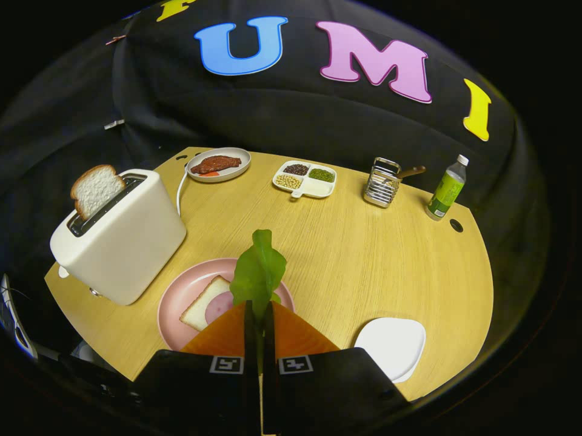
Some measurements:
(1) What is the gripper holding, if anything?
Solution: A green lettuce leaf
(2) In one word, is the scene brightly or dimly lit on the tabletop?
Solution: Brightly
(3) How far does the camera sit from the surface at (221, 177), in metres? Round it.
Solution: around 0.49 metres
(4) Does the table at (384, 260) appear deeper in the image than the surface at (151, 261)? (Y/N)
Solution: Y
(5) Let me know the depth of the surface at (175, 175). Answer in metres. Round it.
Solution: around 0.54 metres
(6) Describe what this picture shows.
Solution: A gripper holds a green leaf over a pink plate with a slice of bread and a round pink slice on it, on a wooden table with a white toaster, a grater, a bottle and several dishes, in front of a black cloth with colourful letters.
